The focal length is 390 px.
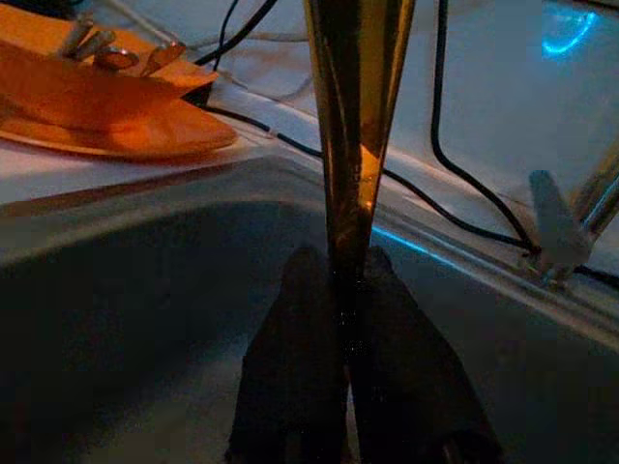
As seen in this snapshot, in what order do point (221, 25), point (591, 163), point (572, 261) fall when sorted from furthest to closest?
point (221, 25) → point (591, 163) → point (572, 261)

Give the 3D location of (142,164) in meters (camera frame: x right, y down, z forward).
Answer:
(-0.116, -0.045, 0.272)

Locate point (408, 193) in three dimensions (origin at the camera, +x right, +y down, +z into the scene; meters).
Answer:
(0.097, -0.034, 0.374)

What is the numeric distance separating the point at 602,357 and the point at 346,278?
0.271 m

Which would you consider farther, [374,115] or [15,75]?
[15,75]

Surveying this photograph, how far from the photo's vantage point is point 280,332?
0.068 metres

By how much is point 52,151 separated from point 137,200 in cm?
7.3

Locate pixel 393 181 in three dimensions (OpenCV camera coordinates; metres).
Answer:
(0.084, -0.047, 0.382)

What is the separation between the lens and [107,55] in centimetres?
21.0

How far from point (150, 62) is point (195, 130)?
0.350 feet

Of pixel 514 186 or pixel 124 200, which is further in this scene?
pixel 514 186

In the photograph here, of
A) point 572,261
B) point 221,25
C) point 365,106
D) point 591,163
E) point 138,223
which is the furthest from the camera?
point 221,25

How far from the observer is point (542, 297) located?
0.284 m

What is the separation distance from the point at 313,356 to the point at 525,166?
0.338 meters

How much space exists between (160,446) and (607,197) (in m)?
0.368

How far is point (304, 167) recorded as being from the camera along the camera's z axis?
14.45 inches

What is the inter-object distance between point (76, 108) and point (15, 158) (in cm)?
5.3

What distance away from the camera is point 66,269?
0.188 meters

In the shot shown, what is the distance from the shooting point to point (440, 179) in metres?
0.362

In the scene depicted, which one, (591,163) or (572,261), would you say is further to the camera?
(591,163)

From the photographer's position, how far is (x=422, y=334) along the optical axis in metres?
0.066

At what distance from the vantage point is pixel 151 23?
0.464m

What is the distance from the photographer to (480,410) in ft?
0.189
